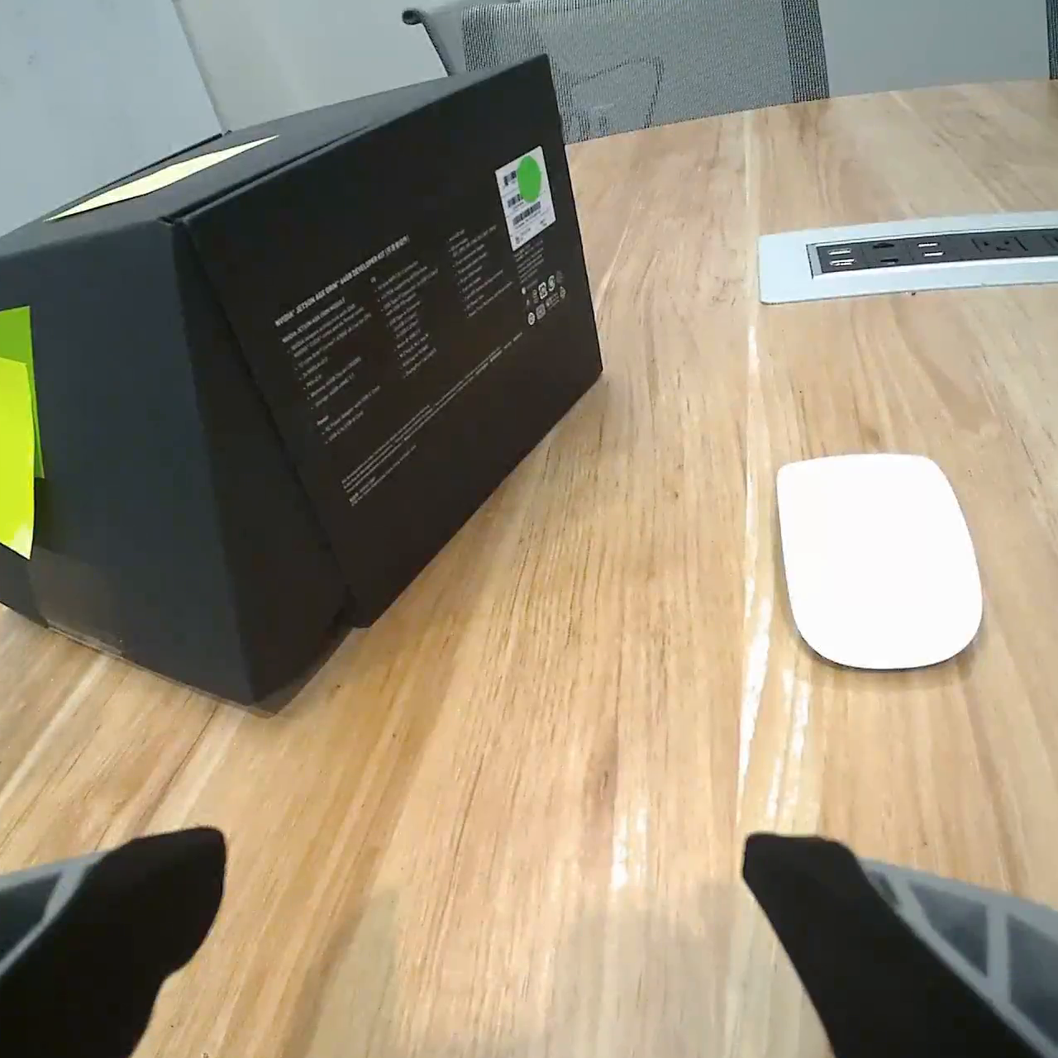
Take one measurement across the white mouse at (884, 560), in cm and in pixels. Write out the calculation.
Physical size ≈ 6.0 cm
Edges: (785, 573), (973, 550)
Size in the image = √((973 - 785)² + (573 - 550)²) = 189 px
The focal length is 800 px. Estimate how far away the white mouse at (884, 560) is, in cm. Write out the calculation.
Depth = focal length × physical size / size in the image = 800 × 6.0 / 189 = 25.4 cm
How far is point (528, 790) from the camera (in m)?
0.231
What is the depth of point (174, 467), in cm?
24.7
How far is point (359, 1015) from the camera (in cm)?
19.2
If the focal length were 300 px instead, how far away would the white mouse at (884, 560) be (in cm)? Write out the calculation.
Depth = focal length × physical size / size in the image = 300 × 6.0 / 189 = 9.5 cm
